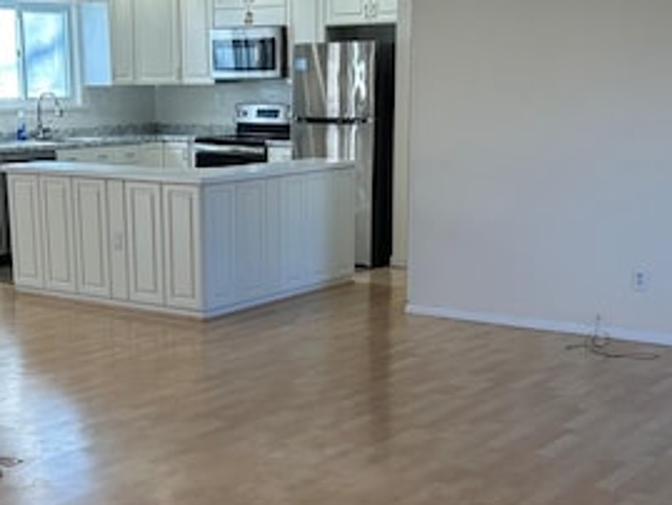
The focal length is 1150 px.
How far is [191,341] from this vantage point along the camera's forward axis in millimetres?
6257

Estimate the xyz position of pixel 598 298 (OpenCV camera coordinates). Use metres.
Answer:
(1.44, 0.26, 6.48)

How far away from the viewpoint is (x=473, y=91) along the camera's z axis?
6.76 m

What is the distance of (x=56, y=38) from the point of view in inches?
382

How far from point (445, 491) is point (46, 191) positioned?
13.8 ft

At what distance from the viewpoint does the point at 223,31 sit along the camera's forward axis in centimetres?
966

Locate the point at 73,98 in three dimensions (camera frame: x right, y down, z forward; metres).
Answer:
(-2.26, -1.31, 9.86)

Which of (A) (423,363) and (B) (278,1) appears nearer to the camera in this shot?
(A) (423,363)

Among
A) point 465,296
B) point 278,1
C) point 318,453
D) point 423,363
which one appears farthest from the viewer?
point 278,1

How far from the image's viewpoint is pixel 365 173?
8.52 m

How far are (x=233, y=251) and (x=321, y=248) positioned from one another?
36.2 inches

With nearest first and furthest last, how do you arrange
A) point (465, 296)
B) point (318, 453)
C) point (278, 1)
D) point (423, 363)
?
point (318, 453) < point (423, 363) < point (465, 296) < point (278, 1)

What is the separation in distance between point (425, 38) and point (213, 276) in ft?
6.09

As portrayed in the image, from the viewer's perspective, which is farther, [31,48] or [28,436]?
[31,48]

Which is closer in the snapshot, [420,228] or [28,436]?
[28,436]

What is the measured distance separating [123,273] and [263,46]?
9.99 ft

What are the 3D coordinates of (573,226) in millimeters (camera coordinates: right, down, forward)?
(1307, -137, 6518)

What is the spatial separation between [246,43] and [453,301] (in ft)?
11.5

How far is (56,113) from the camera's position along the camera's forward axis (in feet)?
32.2

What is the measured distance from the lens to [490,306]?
685cm

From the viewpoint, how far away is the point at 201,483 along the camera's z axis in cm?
405

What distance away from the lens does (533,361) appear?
5.90 metres

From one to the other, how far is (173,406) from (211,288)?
5.94 ft
